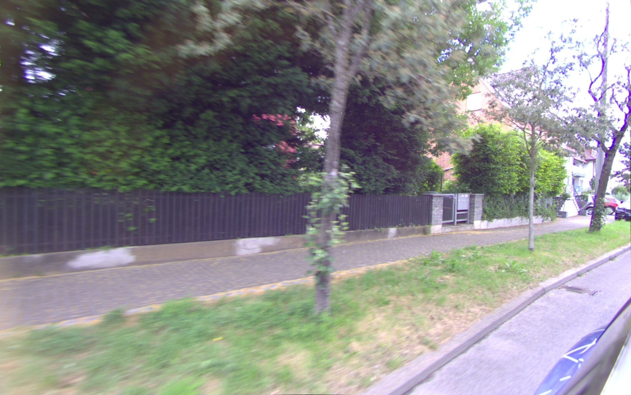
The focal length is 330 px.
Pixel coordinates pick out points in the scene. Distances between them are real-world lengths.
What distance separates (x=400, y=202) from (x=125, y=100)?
7.33 meters

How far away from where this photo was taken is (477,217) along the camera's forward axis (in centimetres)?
1206

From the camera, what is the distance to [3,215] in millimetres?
4575

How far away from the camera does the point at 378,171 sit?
28.3 feet

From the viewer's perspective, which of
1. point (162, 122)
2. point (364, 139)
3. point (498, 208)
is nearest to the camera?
point (162, 122)

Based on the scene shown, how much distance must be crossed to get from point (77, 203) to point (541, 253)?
29.9 feet

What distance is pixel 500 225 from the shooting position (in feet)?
43.5

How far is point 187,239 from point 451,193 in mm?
9078

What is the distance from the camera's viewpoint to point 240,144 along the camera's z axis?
627 centimetres

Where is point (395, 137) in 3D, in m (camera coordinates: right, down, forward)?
(2.14, -1.38, 8.31)

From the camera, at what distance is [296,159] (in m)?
7.41

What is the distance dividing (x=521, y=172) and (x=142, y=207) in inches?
563

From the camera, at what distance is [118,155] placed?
498 cm

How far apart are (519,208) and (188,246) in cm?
1415

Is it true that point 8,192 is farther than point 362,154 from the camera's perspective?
No

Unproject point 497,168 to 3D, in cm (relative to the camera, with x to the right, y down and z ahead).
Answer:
(690, -91, 1211)

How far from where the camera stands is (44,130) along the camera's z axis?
4.25 m

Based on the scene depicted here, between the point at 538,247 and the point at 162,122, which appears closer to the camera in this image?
the point at 162,122

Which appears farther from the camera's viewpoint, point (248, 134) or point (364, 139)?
point (364, 139)

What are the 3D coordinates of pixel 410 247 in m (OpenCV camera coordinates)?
(2.31, 1.20, 7.63)

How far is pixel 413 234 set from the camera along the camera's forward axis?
9.67 m

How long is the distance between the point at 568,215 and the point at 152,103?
25.0 m

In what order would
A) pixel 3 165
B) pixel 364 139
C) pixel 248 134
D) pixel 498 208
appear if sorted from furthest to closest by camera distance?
1. pixel 498 208
2. pixel 364 139
3. pixel 248 134
4. pixel 3 165
